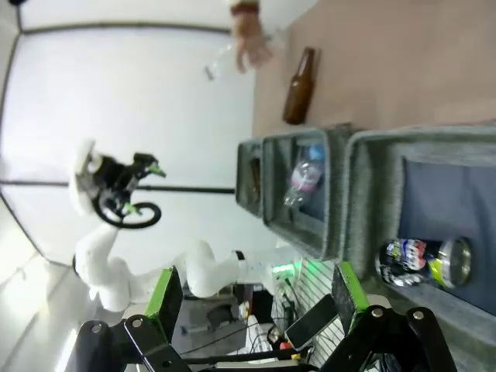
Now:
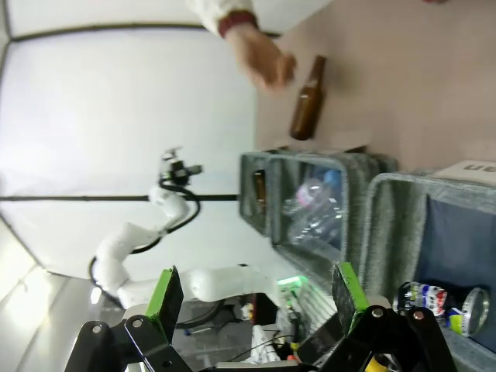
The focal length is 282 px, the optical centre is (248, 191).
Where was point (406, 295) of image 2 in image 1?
[387, 250]
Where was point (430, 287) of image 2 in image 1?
[410, 241]
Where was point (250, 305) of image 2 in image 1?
[247, 303]
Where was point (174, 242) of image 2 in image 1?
[172, 230]
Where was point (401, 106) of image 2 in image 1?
[380, 83]
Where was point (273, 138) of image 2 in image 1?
[270, 129]
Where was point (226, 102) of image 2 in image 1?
[227, 99]
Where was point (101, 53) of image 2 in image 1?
[108, 48]
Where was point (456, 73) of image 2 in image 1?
[426, 47]
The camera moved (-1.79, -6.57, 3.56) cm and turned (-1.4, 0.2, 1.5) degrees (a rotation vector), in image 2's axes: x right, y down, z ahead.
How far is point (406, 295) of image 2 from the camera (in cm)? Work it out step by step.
Same point in image 1: (387, 250)
Lens distortion: too large to triangulate
Estimated depth ~ 29.9 cm
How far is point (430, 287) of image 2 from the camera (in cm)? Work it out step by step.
Same point in image 1: (410, 241)
Lens distortion: too large to triangulate
Estimated depth ~ 27.1 cm
